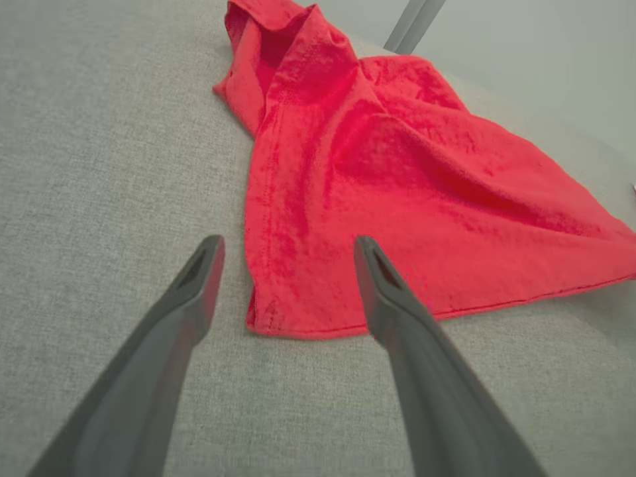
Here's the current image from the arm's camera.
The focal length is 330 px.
**Question:** The surface at (544, 85): more than 2000 millimetres from the lens or not? (Y/N)
**Answer:** N

**Question:** The garment at (385, 173): more than 200 millimetres from the lens or not? (Y/N)
**Answer:** Y

**Question:** The surface at (617, 235): more than 200 millimetres from the lens or not? (Y/N)
**Answer:** Y

**Question:** The surface at (548, 326): more than 400 millimetres from the lens or not? (Y/N)
**Answer:** N

**Question:** The surface at (619, 421): more than 160 millimetres from the lens or not? (Y/N)
**Answer:** Y

